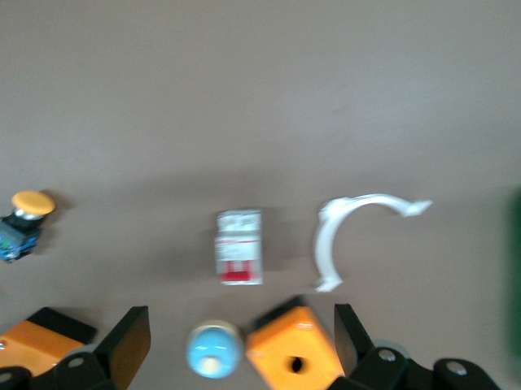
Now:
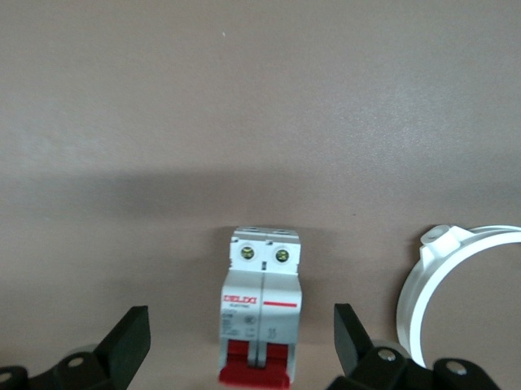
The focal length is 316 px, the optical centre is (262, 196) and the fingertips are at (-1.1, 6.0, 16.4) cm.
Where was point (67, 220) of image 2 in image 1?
[127, 210]
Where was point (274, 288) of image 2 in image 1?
[245, 235]
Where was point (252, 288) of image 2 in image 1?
[232, 236]
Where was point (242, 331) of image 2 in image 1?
[228, 257]
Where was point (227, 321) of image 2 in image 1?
[219, 252]
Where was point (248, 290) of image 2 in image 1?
[230, 237]
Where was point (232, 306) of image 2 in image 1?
[222, 246]
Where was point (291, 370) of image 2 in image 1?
[258, 274]
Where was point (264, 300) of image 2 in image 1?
[238, 241]
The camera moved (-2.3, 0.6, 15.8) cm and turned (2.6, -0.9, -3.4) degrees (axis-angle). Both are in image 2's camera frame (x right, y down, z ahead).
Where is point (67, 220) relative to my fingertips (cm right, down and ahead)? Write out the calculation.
Match in image 1: (127, 210)
Lens distortion: small
With the camera's turn undone = (127, 210) rotated by (-2.6, 0.9, 3.4) degrees = (131, 216)
Disparity in x = 131 - 67 = 64 px
Pixels from centre = 131 - 262 = -131 px
Depth = (focal length × move right - pixels from centre × move ahead) / disparity = (316 × (-2.3) - (-131) × 15.8) / 64 = (-726.8 - (-2069.8)) / 64 = 1343 / 64 = 21.0 cm
Right of the camera ≈ -13.2 cm
Down from the camera ≈ 1.6 cm
From the fingertips = (right, down, depth) - fingertips = (-13.2, 1.6, 21.0) - (-1.1, 6.0, 16.4) = (-12.1, -4.4, 4.6) cm
Between the fingers? no
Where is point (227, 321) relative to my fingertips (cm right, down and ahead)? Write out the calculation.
Match in image 1: (219, 252)
Lens distortion: small
With the camera's turn undone = (219, 252) rotated by (-2.6, 0.9, 3.4) degrees = (220, 264)
Disparity in y = 264 - 321 = -57 px
Pixels from centre = 264 - 196 = 68 px
Depth = (focal length × move down - pixels from centre × move ahead) / disparity = (316 × 0.6 - 68 × 15.8) / (-57) = (189.6 - 1074.4) / (-57) = -884.8 / (-57) = 15.5 cm
Right of the camera = (x - centre x) × depth / focal length = (227 - 262) × 15.5 / 316 = -1.7 cm
Down from the camera = (y - centre y) × depth / focal length = (321 - 196) × 15.5 / 316 = 6.1 cm
From the fingertips = (right, down, depth) - fingertips = (-1.7, 6.1, 15.5) - (-1.1, 6.0, 16.4) = (-0.6, 0.1, -0.9) cm
Between the fingers? yes
